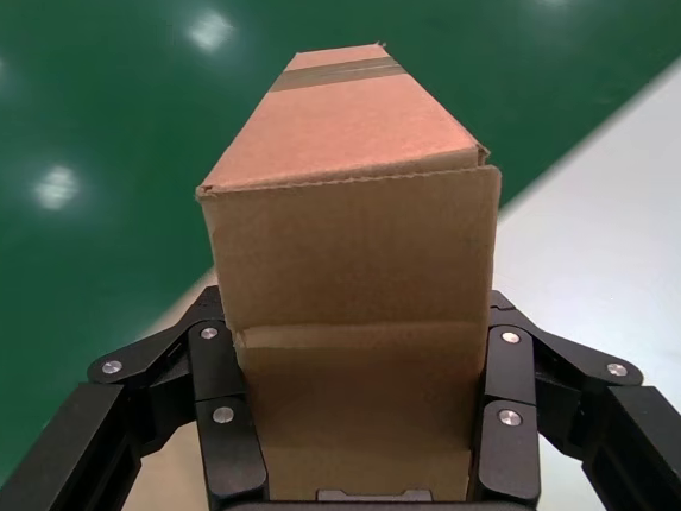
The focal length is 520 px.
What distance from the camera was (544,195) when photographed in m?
0.564

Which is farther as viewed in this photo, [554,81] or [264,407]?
[554,81]

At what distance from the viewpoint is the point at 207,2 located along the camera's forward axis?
0.481m

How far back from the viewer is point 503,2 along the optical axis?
58.1cm

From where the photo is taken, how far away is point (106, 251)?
0.479 metres

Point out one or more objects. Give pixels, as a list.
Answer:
- box (352, 256)

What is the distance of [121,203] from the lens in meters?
0.480

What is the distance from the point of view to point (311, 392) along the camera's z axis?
11.3cm

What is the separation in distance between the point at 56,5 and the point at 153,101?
0.112 meters

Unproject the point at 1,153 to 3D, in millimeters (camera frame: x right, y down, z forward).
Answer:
(-303, -91, 446)

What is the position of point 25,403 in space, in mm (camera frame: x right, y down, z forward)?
(-301, 142, 476)

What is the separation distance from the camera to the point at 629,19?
0.559 meters

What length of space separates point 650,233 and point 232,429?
56.4cm

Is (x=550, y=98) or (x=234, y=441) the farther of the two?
(x=550, y=98)

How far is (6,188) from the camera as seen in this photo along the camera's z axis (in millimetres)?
450

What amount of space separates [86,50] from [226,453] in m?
0.473

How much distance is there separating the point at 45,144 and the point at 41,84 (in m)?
0.052

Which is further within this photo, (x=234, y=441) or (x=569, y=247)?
(x=569, y=247)
